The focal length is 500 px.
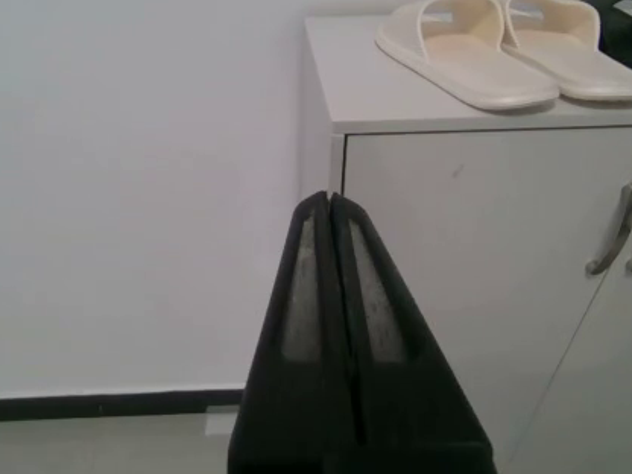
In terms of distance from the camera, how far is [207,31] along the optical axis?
0.482 metres

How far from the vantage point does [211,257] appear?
64.5 centimetres

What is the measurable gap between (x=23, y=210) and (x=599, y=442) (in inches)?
28.75

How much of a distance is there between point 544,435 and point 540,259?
0.284m

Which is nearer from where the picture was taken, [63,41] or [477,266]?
[477,266]

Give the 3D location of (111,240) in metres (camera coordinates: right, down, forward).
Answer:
(-0.262, 0.005, 0.613)

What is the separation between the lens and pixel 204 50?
49.3 centimetres

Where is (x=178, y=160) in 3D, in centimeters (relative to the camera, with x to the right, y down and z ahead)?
(-16.0, -8.8, 55.9)

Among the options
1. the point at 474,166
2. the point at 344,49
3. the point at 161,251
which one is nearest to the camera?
the point at 474,166

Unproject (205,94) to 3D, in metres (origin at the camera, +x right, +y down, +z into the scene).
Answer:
(-0.119, -0.152, 0.519)

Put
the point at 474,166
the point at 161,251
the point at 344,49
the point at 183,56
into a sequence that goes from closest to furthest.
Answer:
the point at 474,166 < the point at 344,49 < the point at 183,56 < the point at 161,251

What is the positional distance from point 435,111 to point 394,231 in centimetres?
8.5

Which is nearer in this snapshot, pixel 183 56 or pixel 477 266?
pixel 477 266

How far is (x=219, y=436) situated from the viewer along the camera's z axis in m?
0.799

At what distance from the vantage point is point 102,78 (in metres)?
0.493

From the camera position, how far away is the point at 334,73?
1.144ft

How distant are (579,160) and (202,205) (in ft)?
1.348

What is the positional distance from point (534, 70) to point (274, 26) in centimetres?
26.6

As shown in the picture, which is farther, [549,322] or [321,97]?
[549,322]

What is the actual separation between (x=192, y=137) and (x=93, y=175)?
0.126 m

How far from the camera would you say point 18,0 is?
1.451 feet

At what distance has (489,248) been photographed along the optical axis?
1.202ft

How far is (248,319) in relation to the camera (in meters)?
0.724
